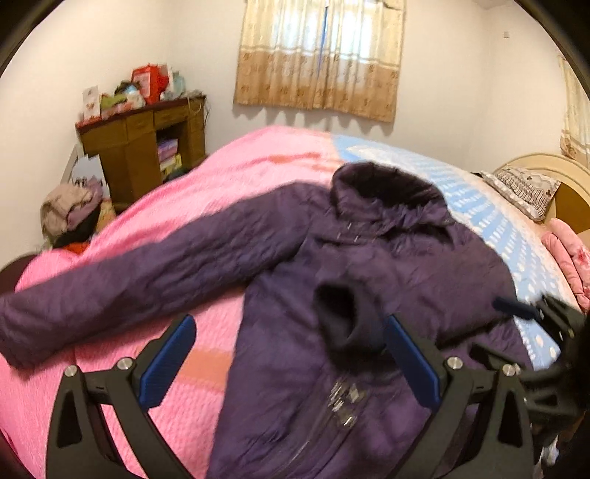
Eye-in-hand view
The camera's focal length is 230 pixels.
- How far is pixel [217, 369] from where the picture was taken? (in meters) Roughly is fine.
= 0.18
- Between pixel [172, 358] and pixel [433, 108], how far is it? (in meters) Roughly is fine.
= 2.37
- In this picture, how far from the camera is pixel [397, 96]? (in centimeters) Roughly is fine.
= 148
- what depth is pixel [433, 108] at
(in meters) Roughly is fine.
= 1.44
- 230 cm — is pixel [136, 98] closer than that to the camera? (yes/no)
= yes
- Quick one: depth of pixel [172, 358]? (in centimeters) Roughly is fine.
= 8
